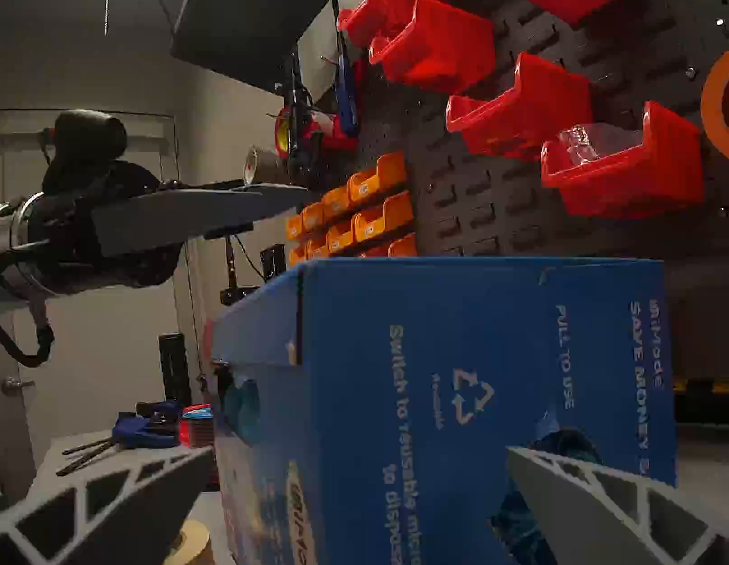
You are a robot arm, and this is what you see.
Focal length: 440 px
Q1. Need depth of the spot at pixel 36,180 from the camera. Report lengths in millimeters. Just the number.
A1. 2150

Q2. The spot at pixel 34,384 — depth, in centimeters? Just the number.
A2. 200

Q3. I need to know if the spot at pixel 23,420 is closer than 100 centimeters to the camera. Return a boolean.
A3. false

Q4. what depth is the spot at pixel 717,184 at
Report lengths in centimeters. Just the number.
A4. 40

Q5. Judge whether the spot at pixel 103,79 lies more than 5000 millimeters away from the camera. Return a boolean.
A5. false

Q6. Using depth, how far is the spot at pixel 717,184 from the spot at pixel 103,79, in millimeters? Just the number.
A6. 2937

